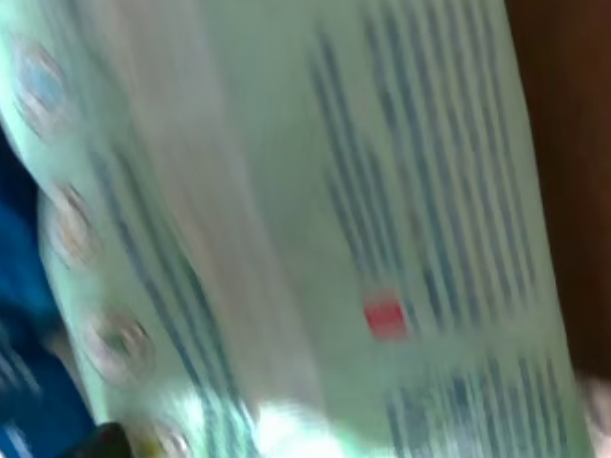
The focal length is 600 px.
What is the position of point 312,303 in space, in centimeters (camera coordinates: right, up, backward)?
(0.1, -1.0, -7.9)

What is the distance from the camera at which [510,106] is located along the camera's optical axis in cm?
7.4

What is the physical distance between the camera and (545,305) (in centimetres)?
7.8

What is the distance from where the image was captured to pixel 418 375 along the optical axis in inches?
3.11

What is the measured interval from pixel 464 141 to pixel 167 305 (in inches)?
1.79

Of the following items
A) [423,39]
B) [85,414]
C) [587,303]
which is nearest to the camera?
[423,39]

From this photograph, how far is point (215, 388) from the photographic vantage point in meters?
0.09

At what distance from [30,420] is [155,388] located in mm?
33

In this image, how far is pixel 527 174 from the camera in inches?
2.98

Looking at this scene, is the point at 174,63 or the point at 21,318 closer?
the point at 174,63

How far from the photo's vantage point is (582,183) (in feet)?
0.29

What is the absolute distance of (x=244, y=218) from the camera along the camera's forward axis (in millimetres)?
78

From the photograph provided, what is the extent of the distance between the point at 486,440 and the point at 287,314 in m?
0.03

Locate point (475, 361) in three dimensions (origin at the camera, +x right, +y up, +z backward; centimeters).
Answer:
(2.3, -1.8, -7.8)

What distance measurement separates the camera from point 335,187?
7.5 centimetres

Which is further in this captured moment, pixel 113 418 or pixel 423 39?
pixel 113 418

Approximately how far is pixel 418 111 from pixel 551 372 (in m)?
0.04

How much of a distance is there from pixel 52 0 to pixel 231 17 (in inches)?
0.93

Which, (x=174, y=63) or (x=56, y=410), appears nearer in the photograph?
(x=174, y=63)

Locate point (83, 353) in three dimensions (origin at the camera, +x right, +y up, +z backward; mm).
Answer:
(-33, -19, -93)

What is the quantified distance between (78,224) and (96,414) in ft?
0.10

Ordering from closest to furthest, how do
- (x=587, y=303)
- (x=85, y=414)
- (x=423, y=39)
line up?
(x=423, y=39), (x=587, y=303), (x=85, y=414)

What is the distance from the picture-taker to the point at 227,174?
7.6 centimetres
